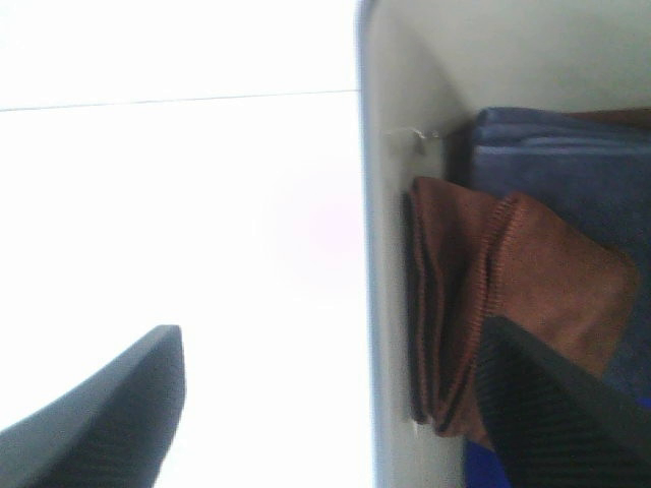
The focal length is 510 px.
To reach the folded blue towel at [571, 153], the hand has to go right.
From the lens, the folded brown towel at [510, 296] is about 0.287 metres away.
The forward offset of the folded blue towel at [571, 153] from the gripper's fingertips along the tool axis is 0.238 metres.
